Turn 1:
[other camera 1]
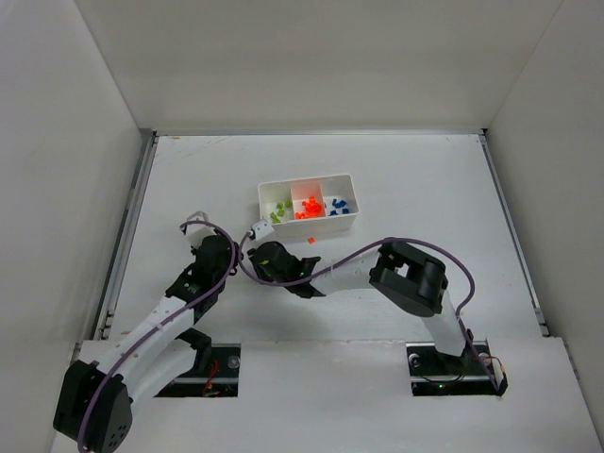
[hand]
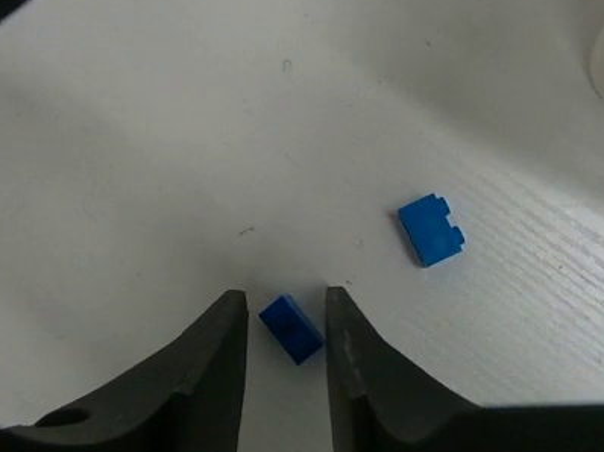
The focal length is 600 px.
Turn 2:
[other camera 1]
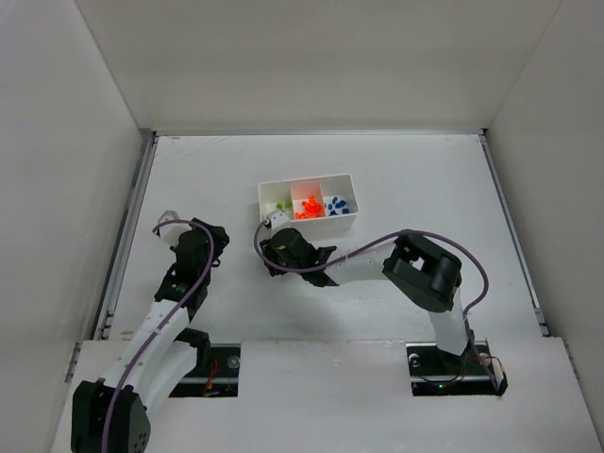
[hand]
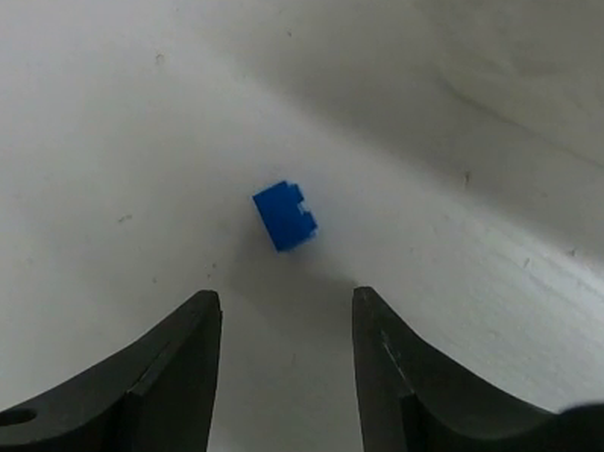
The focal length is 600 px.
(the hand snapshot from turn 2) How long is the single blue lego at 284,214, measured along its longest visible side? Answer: about 1.7 cm
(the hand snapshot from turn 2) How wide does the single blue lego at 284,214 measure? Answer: about 1.1 cm
